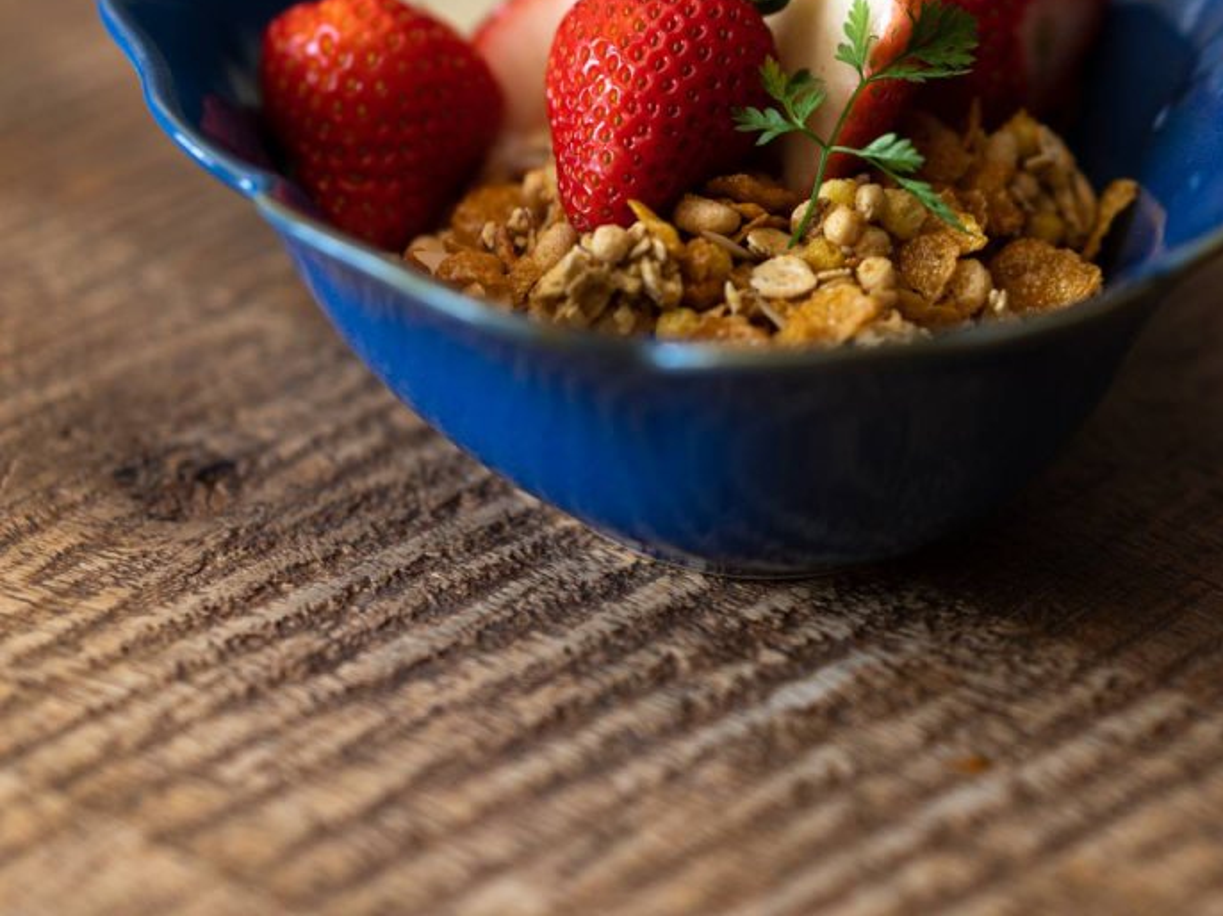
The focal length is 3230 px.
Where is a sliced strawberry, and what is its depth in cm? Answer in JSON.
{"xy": [822, 18], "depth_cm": 39.7}
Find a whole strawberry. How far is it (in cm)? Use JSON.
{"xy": [656, 81], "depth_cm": 38.0}
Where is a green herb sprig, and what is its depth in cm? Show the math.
Position in the image: (854, 50)
Edge pixels: (760, 143), (974, 24)
Size in pixels = √((974 − 760)² + (143 − 24)²) = 245 px
Physical size ≈ 2.9 cm
Depth = focal length × physical size ÷ size in pixels = 3230 × 2.9 ÷ 245 = 38.2 cm
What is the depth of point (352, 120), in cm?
40.9
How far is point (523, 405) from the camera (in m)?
0.36
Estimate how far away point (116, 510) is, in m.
0.40
